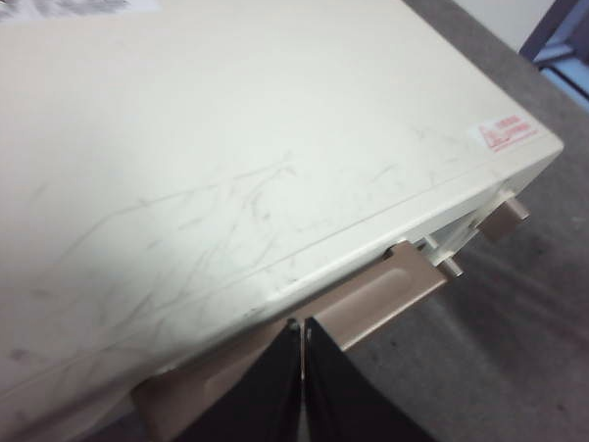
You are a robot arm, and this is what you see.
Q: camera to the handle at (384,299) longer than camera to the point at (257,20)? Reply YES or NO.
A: NO
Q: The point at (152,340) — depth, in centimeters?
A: Approximately 13.8 centimeters
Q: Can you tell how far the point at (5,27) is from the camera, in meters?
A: Approximately 0.205 meters
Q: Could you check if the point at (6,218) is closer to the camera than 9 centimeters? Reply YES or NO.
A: NO
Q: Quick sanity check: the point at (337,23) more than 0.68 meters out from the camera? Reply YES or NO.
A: NO
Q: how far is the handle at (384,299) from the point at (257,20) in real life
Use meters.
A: Approximately 0.178 meters
